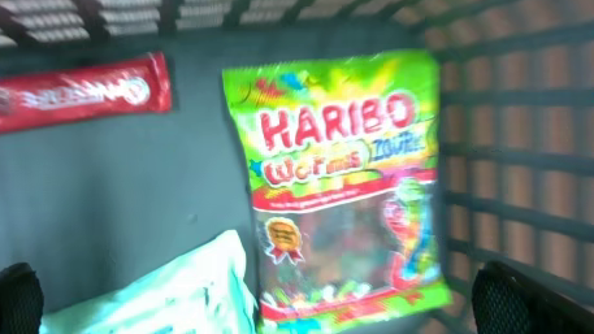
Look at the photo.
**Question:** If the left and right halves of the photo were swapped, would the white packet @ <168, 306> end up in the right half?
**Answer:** Yes.

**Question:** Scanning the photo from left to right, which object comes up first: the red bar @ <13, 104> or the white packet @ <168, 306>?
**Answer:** The red bar.

